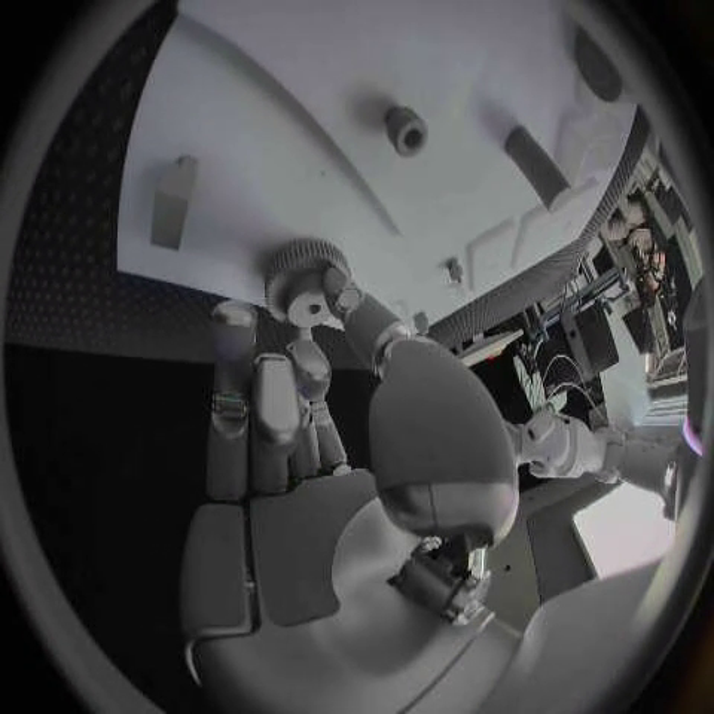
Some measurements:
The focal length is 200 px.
Q1. Farther one, the surface at (518, 253) or the surface at (286, 140)? Use a full sentence.
A1. Depth comparison of the surface at (518, 253) and the surface at (286, 140): the farther is the surface at (518, 253).

Q2. How far is the surface at (384, 249) from me, looking through this camera in inches? Use a full sentence.
A2. Looking through the camera, the surface at (384, 249) is about 5.6 inches away.

Q3. So how far is the surface at (268, 222) from the surface at (356, 162) in inches? Use a full sentence.
A3. The Euclidean distance from the surface at (268, 222) to the surface at (356, 162) measures 2.1 inches.

Q4. The surface at (356, 162) vs the surface at (268, 222), which is nearer the lens? Use a full sentence.
A4. Weighing the surface at (356, 162) against the surface at (268, 222) for camera distance, the nearer is the surface at (356, 162).

Q5. The surface at (351, 174) is it farther from camera than the surface at (482, 200)? Write 1 for yes and 0 for no.
A5. 0

Q6. Find the real distance, not the image one, between the surface at (482, 200) and the surface at (384, 249). (Unit: inches) Use a full sentence.
A6. A string stretched from the surface at (482, 200) to the surface at (384, 249) would measure 3.2 inches.

